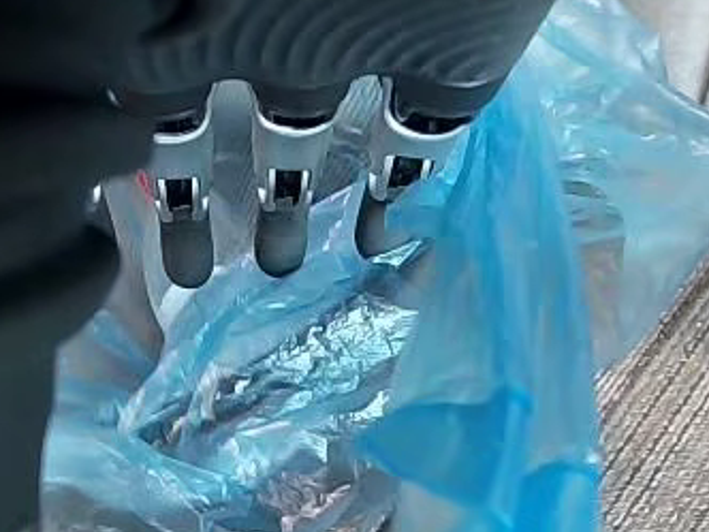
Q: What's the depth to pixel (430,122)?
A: about 15.1 cm
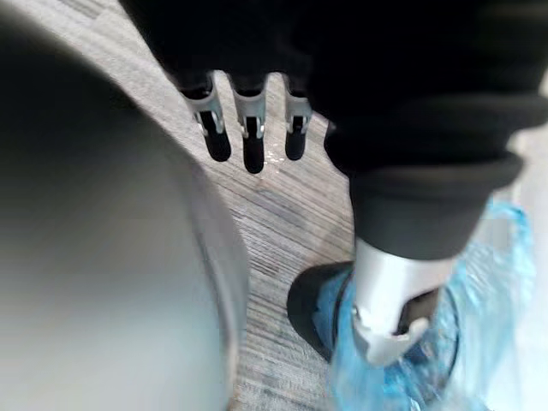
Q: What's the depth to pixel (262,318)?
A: about 54.4 cm
